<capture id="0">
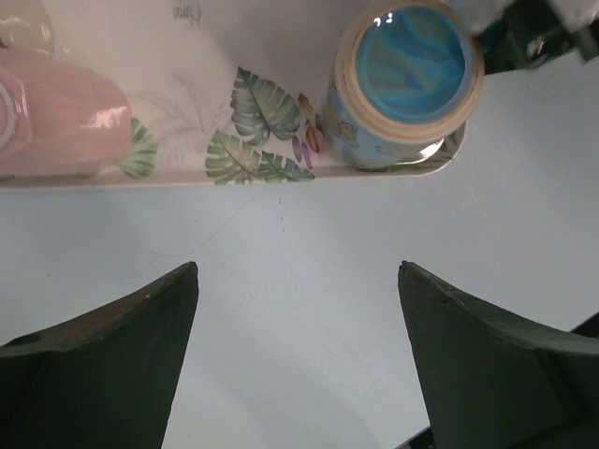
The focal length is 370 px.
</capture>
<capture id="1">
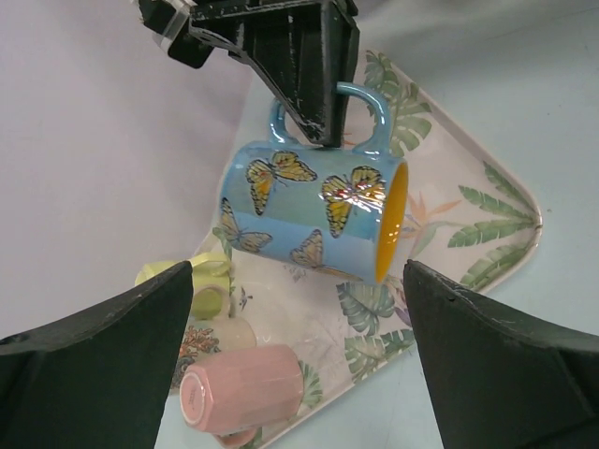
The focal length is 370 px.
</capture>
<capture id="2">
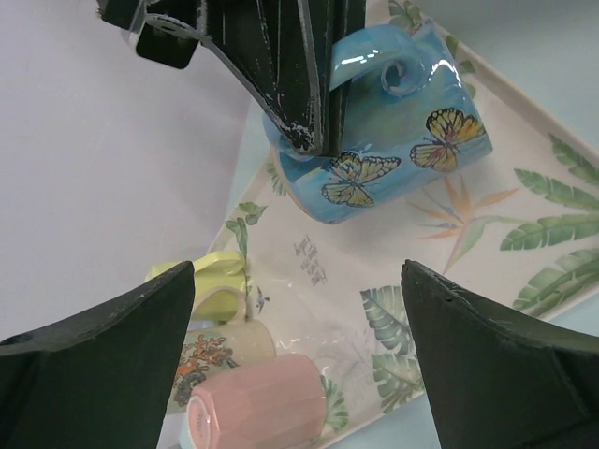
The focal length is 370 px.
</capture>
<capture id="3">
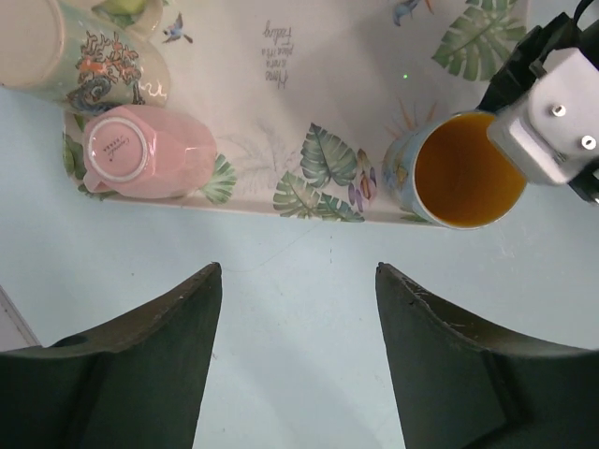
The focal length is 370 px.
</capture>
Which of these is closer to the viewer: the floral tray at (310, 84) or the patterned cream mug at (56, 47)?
the patterned cream mug
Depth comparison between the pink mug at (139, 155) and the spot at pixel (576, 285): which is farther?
the spot at pixel (576, 285)
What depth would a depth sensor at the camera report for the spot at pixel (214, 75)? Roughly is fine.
about 368 mm
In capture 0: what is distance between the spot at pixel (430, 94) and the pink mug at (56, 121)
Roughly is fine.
about 219 mm
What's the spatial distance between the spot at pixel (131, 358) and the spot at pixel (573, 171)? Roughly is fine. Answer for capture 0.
about 404 mm
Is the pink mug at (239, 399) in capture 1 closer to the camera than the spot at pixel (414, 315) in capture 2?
no
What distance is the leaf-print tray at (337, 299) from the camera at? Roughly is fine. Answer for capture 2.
about 349 mm
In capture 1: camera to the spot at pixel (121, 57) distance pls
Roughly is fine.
about 464 mm
